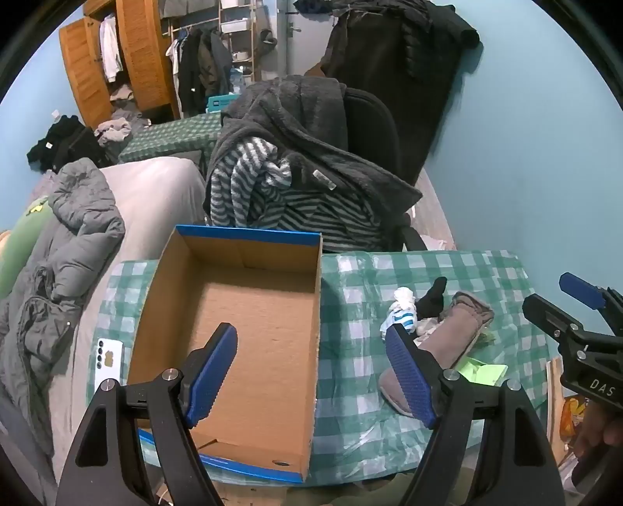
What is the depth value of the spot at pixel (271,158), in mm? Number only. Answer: 457
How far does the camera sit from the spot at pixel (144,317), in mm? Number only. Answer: 252
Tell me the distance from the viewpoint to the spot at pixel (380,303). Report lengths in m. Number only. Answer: 0.386
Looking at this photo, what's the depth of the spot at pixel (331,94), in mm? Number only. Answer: 432
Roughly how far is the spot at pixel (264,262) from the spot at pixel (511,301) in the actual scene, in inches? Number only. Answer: 20.7
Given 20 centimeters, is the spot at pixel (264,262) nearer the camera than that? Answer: no
